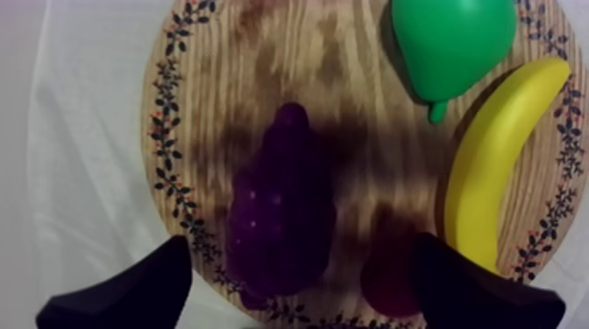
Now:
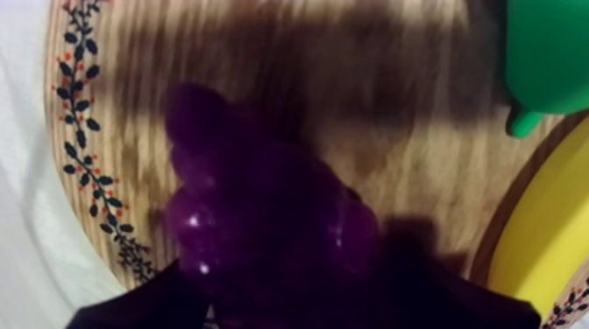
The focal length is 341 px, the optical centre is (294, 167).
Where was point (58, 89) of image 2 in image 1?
[152, 134]
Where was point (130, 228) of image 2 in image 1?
[201, 222]
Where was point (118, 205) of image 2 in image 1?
[193, 206]
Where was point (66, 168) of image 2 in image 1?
[156, 185]
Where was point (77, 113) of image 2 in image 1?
[166, 148]
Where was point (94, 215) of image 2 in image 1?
[176, 216]
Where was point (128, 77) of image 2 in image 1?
[199, 123]
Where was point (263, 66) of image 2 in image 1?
[276, 109]
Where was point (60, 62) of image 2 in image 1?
[153, 117]
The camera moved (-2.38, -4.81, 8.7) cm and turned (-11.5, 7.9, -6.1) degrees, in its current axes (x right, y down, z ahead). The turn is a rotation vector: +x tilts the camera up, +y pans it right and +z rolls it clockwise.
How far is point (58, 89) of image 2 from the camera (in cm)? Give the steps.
Match in image 1: (152, 134)
Lens distortion: too large to triangulate
Estimated depth ≈ 13.0 cm
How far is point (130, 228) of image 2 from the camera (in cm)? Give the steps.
Match in image 1: (201, 222)
Lens distortion: too large to triangulate
Estimated depth ≈ 15.3 cm
